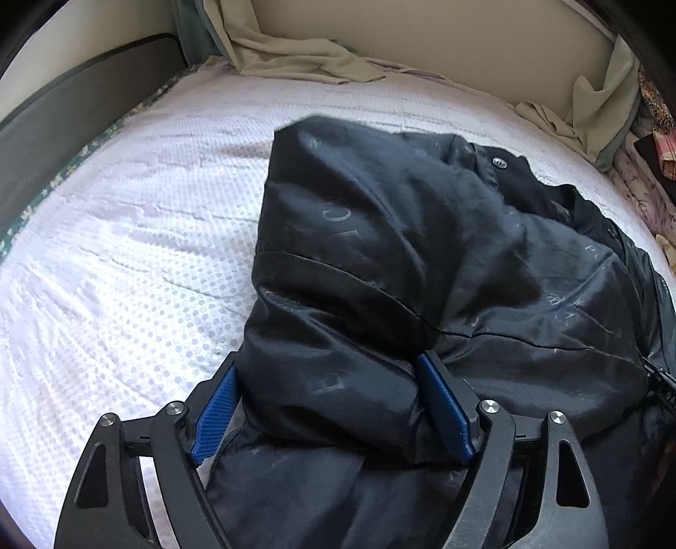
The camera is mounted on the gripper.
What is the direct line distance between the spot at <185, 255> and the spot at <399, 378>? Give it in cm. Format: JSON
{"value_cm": 15.9}
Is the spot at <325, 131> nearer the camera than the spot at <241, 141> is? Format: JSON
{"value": true}
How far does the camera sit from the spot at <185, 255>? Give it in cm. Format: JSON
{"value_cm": 16.4}
